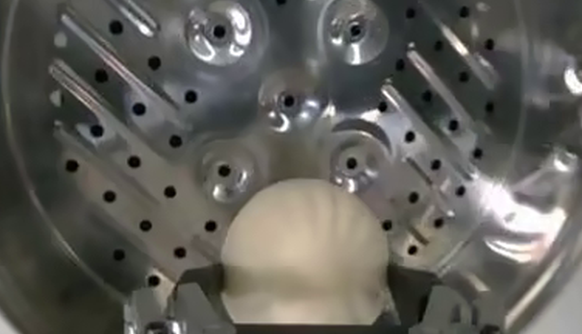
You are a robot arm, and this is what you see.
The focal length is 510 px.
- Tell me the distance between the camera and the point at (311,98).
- The point at (311,98) appears at a camera distance of 27.8 cm.
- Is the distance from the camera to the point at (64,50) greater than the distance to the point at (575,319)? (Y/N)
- N.
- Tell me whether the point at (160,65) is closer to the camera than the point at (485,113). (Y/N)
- Y.
